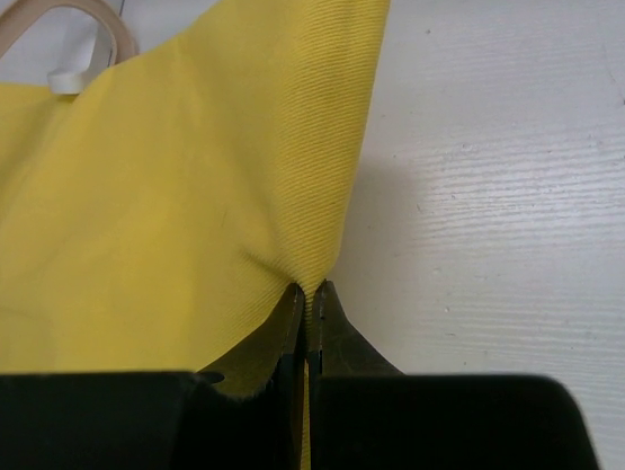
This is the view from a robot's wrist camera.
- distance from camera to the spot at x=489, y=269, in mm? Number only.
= 245
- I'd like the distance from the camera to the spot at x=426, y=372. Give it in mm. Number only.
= 243
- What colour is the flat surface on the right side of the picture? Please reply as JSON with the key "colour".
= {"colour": "white"}
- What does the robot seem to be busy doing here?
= Picking up or folding cloth
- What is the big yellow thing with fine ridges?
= A piece of fabric
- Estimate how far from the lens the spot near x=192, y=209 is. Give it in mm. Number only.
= 243
